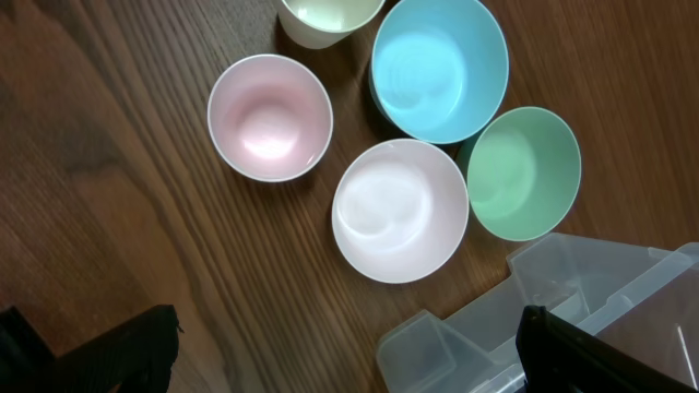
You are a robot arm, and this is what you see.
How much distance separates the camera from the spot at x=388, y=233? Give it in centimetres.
I'd estimate 33.4 cm.
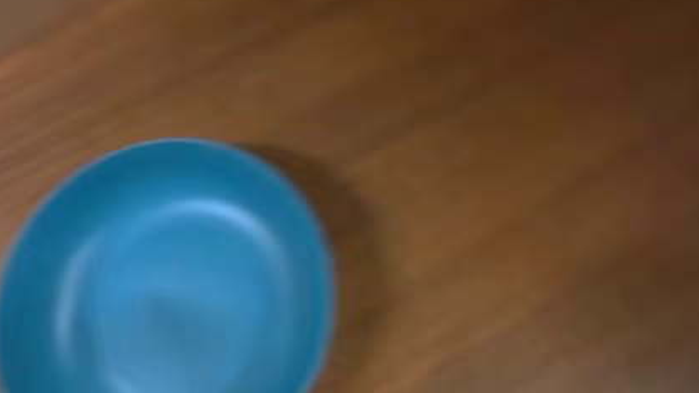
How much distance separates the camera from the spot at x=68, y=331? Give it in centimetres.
I'd estimate 33.2 cm.
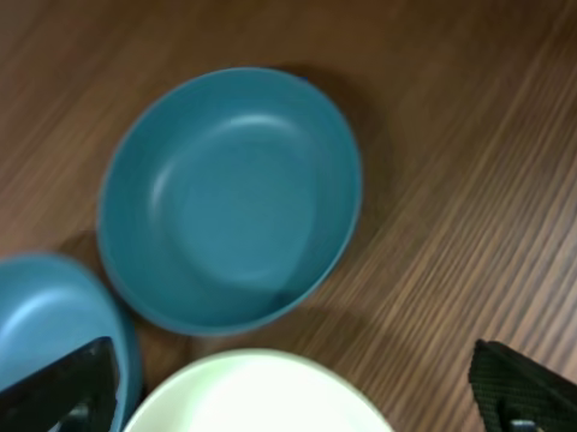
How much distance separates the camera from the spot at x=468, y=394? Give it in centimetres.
I'd estimate 24.7 cm.
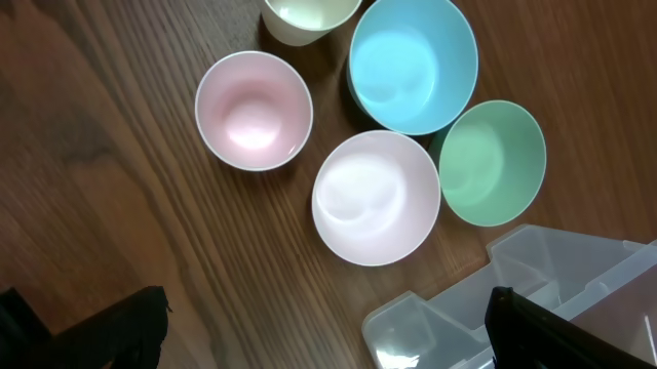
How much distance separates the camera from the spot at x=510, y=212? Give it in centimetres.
I'd estimate 33.0 cm.
